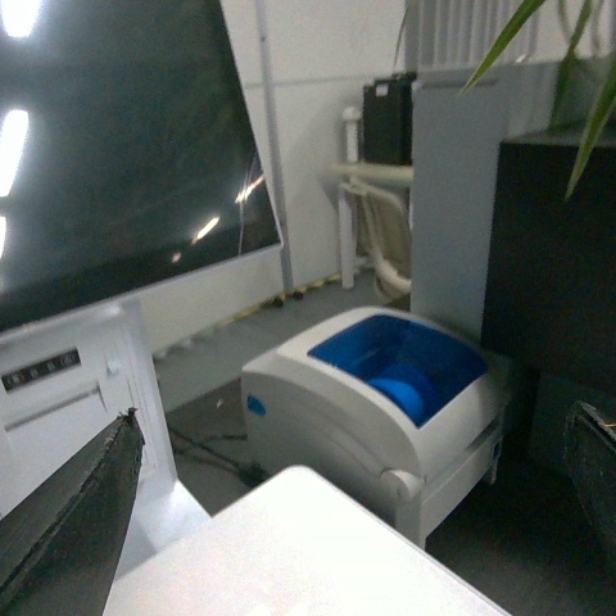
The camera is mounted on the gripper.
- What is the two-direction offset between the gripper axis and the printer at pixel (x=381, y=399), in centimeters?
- 6.0 cm to the right, 21.8 cm down
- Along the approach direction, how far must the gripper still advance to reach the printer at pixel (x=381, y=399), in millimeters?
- 272 mm
